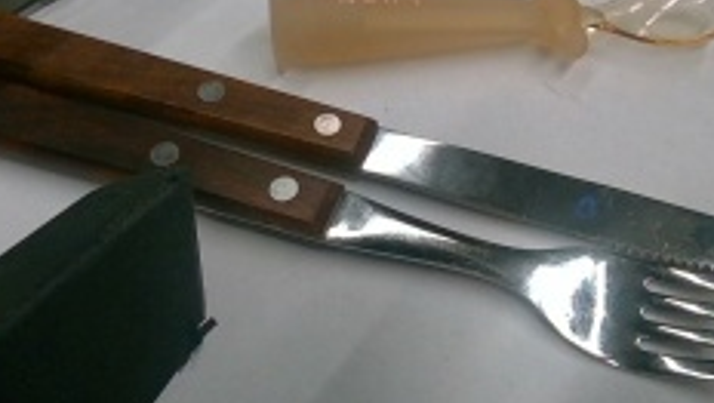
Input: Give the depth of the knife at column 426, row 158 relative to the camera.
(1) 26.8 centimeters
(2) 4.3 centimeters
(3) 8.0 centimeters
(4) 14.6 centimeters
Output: 4
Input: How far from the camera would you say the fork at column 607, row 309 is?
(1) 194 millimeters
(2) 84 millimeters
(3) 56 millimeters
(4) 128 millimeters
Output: 4
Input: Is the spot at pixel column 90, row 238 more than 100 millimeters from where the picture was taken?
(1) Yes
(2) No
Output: 2
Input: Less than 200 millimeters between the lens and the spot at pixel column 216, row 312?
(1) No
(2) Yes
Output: 2
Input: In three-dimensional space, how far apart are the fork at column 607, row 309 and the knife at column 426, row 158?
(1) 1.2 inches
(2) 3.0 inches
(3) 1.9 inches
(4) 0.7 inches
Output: 3
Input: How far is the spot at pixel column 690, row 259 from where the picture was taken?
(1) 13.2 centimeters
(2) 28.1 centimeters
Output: 1
